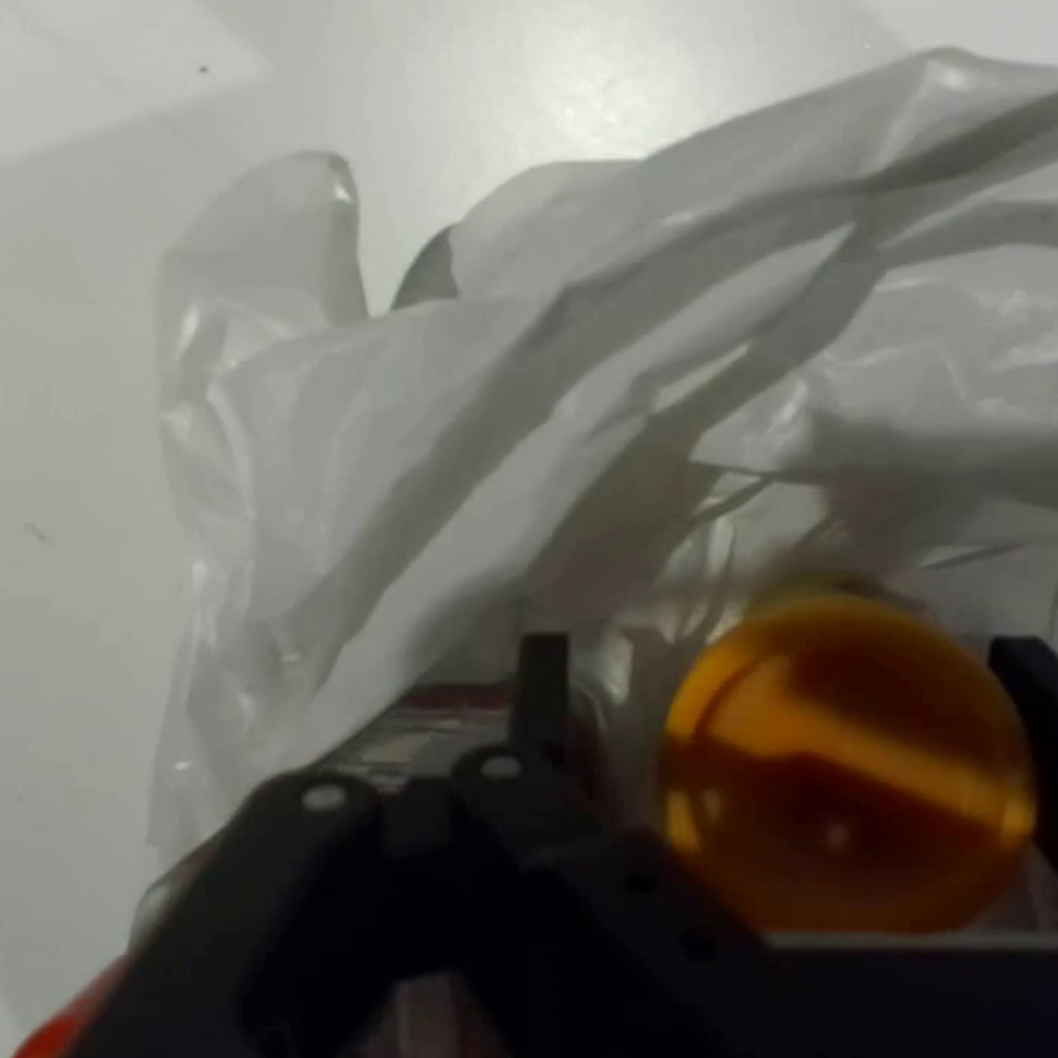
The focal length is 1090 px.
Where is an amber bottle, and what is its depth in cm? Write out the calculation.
Location: (845, 763)
Opposite edges: (658, 753), (1030, 761)
Size in the image = √((1030 − 658)² + (761 − 753)²) = 372 px
Real size ≈ 4.9 cm
Distance = focal length × real size ÷ size in the image = 1090 × 4.9 ÷ 372 = 14.4 cm
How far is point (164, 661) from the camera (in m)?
0.240
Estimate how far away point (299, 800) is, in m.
0.112
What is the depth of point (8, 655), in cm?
24.9
